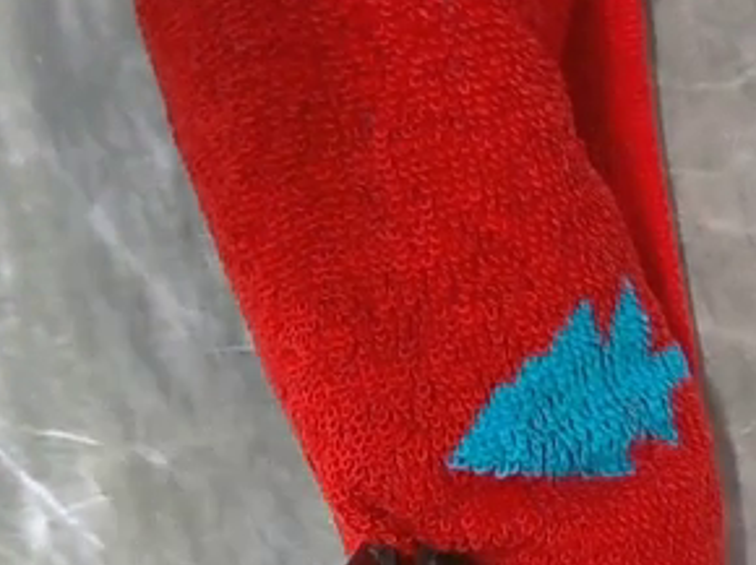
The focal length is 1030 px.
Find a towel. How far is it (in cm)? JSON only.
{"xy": [394, 24], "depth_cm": 12.2}
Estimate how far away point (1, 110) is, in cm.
23.9
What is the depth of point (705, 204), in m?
0.147
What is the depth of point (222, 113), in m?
0.130
